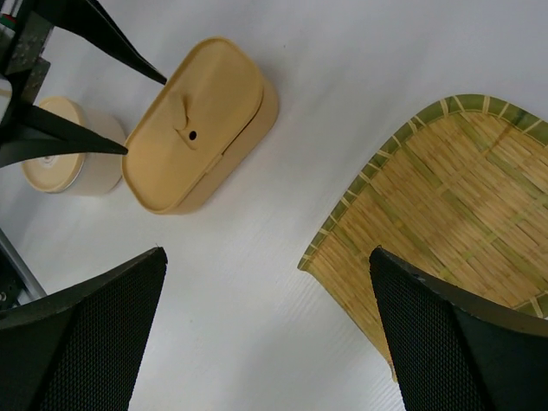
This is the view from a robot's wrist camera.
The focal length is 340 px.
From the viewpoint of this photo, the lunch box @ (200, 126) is 34.0 cm away.
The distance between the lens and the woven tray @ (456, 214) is 28.1 cm.
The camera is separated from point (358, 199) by 29.3 cm.
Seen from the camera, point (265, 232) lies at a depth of 35.6 cm.
